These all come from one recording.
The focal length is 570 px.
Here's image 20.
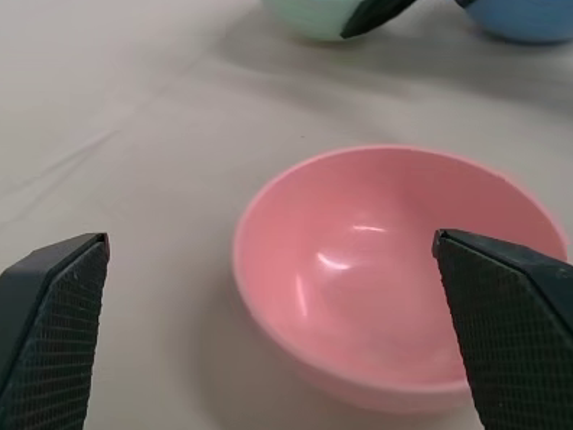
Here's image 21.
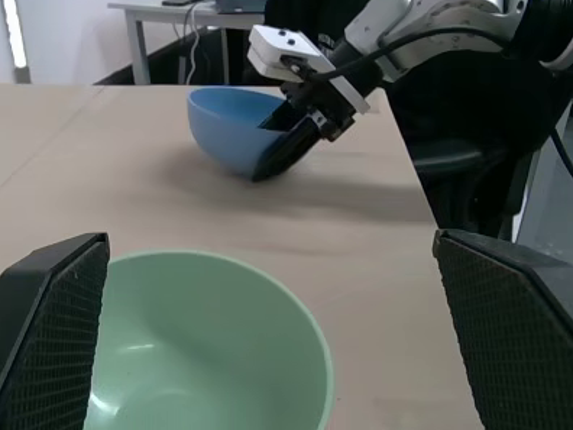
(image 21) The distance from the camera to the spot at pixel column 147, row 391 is 12 inches.
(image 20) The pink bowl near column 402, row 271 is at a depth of 12 inches.
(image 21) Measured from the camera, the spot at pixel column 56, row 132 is 25 inches away.
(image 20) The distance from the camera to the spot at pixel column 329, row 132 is 15 inches.
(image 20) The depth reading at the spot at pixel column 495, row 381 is 3 inches.
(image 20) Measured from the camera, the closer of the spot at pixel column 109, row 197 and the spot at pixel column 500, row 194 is the spot at pixel column 500, row 194.
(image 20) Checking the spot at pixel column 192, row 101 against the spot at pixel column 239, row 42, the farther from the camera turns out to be the spot at pixel column 239, row 42.
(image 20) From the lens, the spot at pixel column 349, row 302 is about 11 inches away.
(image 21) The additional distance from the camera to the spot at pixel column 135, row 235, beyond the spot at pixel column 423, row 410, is 6 inches.
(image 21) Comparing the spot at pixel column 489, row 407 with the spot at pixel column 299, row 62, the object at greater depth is the spot at pixel column 299, row 62.
